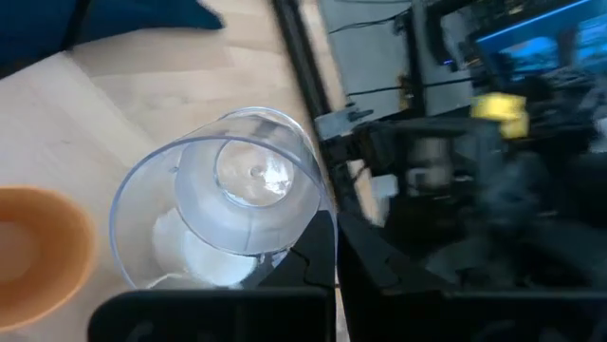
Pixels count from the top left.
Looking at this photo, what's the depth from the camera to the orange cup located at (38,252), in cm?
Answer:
24.4 cm
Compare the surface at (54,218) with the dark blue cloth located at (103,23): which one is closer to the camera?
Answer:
the surface at (54,218)
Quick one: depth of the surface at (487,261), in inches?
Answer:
6.6 in
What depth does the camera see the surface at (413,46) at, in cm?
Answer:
94.1 cm
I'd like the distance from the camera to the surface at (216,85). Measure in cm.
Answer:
48.1 cm
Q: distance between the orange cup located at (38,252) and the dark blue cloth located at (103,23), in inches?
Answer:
9.5 in
